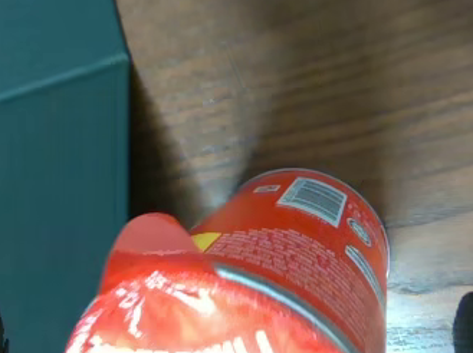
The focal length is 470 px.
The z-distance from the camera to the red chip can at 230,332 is 9 cm.
